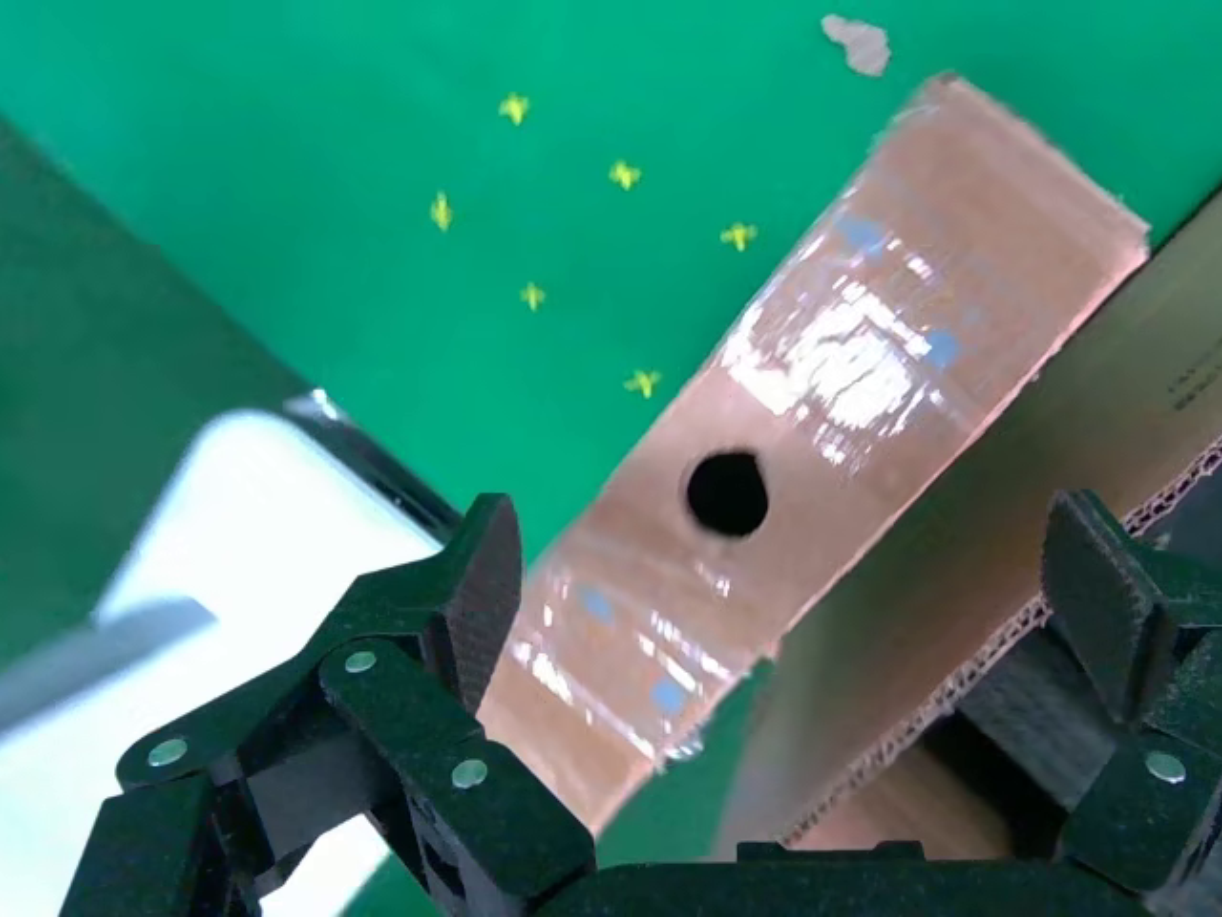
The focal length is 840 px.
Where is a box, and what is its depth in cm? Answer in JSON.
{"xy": [970, 249], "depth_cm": 14.9}
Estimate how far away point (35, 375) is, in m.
1.027
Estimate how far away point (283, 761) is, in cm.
9.1
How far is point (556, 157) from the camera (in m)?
0.383
